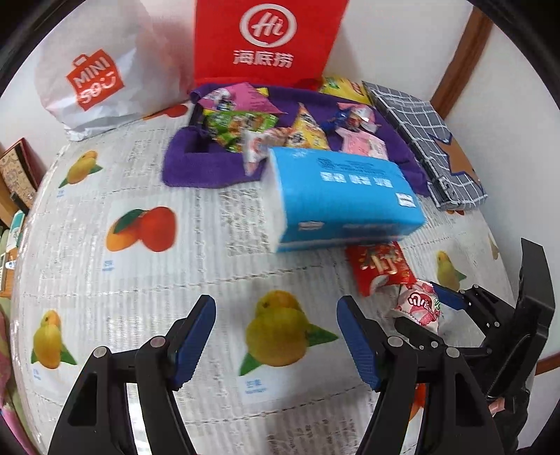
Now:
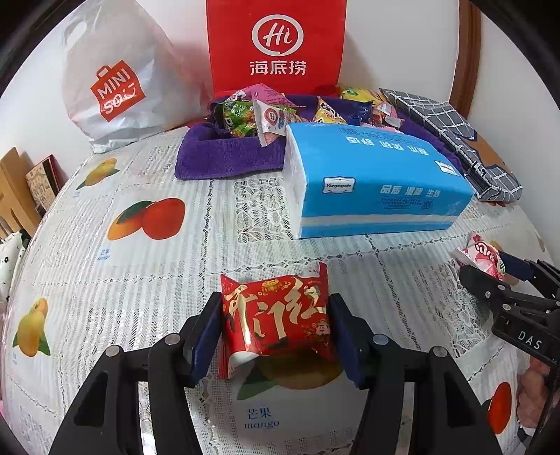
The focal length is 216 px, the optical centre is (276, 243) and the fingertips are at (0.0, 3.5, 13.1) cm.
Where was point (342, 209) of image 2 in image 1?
[312, 237]
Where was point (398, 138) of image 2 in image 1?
[368, 167]
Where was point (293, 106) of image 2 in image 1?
[275, 112]
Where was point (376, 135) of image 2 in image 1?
[348, 167]
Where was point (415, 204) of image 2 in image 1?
[373, 231]
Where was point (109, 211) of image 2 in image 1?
[102, 218]
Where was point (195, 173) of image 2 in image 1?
[182, 181]
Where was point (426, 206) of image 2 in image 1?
[381, 232]
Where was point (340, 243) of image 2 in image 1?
[307, 256]
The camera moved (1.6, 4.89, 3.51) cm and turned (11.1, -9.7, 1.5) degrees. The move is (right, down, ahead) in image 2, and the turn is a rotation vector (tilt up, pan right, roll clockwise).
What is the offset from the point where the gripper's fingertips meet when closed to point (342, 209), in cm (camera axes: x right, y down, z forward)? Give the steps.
In image 1: (312, 237)
Lens distortion: small
Corrected for the turn = (312, 237) rotated by (-11.1, 9.7, -1.5) degrees = (352, 278)
Disparity in y = 278 - 209 = 69 px
Pixels from centre = 278 - 243 = 35 px
Depth = (focal length * move down - pixels from centre * move ahead) / disparity = (216 * 4.89 - 35 * 3.51) / 69 = (1056.24 - 122.85) / 69 = 933.39 / 69 = 13.5 cm
Right of the camera: about 4.4 cm
Down from the camera: about -2.3 cm
Offset = (right, down, depth) - fingertips = (4.4, -2.3, 13.5) - (0.0, 3.5, 13.1) = (4.4, -5.8, 0.4) cm
Between the fingers? no
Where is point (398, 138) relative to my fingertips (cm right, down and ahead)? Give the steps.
In image 1: (368, 167)
Lens distortion: too large to triangulate
Estimated depth: about 14.8 cm
Right of the camera: about 10.6 cm
Down from the camera: about -9.1 cm
Offset = (right, down, depth) - fingertips = (10.6, -9.1, 14.8) - (0.0, 3.5, 13.1) = (10.6, -12.6, 1.7) cm
Between the fingers? no
